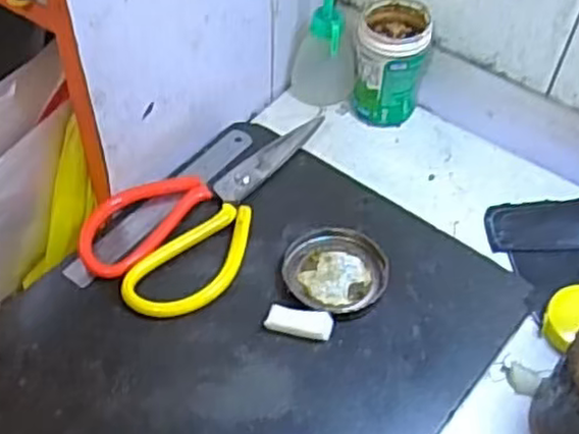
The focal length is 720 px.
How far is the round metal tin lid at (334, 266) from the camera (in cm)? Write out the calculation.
Edge pixels: (280, 271), (388, 271)
Physical size ≈ 6.8 cm
Size in the image = 388 − 280 = 108 px
Depth = focal length × physical size ÷ size in the image = 720 × 6.8 ÷ 108 = 45.3 cm
